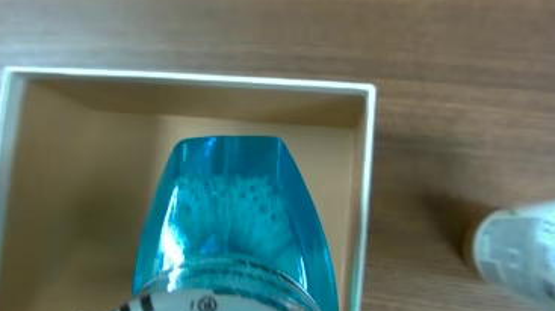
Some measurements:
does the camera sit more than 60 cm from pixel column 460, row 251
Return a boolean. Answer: False
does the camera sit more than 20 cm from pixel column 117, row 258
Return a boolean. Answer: True
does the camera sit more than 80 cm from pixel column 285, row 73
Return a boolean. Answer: False
